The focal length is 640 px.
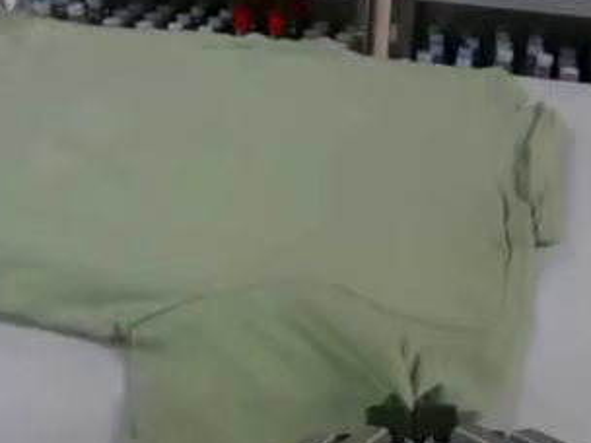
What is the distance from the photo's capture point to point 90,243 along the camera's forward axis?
38.3 cm

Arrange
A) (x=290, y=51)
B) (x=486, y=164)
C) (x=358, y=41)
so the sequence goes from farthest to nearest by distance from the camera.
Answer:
1. (x=358, y=41)
2. (x=290, y=51)
3. (x=486, y=164)

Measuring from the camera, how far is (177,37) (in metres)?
0.677

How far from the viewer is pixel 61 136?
502 mm

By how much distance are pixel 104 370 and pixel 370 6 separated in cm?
104.7

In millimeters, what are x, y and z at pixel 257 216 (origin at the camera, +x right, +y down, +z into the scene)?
(-22, -2, 407)

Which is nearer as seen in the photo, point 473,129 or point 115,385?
point 115,385

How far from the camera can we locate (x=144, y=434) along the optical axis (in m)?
0.262

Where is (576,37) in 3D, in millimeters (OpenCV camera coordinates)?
(640, -421, 1428)

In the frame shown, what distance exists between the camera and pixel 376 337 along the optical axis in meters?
0.296

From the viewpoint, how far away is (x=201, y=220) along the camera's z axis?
40.4cm

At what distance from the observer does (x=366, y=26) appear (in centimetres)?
125.0

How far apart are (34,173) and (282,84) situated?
22.3 centimetres

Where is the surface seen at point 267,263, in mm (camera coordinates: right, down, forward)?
(-15, 24, 364)

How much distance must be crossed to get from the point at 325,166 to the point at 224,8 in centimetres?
123.3

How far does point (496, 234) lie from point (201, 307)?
182 mm

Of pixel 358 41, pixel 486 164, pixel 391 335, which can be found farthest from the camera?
pixel 358 41

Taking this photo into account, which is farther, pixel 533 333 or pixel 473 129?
pixel 473 129

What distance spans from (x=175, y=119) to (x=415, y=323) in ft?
0.957

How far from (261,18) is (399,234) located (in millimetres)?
1196

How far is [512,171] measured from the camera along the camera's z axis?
44.9 centimetres

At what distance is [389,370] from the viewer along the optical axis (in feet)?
0.912
